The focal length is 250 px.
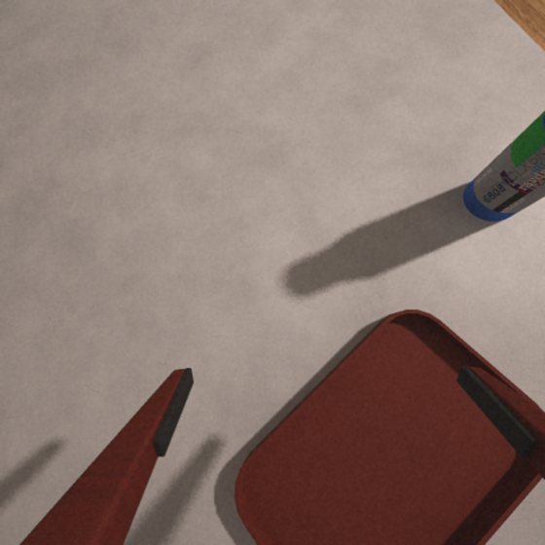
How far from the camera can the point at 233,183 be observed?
0.843 ft

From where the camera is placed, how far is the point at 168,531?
18.9 cm

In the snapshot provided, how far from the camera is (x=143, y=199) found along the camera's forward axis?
10.49 inches

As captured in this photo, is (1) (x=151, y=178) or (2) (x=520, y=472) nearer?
(2) (x=520, y=472)

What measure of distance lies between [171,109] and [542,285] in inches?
15.44

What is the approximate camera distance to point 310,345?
8.20 inches

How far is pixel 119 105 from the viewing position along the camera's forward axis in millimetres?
305

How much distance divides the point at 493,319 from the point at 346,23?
1.130 feet

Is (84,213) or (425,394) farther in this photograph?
(84,213)

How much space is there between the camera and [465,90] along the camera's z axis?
9.79 inches

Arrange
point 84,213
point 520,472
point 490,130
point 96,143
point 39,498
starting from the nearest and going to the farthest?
point 520,472
point 39,498
point 490,130
point 84,213
point 96,143

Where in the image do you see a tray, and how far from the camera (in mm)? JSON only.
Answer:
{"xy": [386, 451], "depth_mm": 181}

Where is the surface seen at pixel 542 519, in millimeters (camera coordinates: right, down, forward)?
(173, 158, 163)

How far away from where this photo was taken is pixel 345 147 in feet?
0.82

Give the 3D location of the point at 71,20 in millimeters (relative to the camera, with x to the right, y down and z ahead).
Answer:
(-284, -355, 359)

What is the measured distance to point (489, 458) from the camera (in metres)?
0.17

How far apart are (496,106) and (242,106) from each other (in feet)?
0.82

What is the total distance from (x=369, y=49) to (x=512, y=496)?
0.40 metres
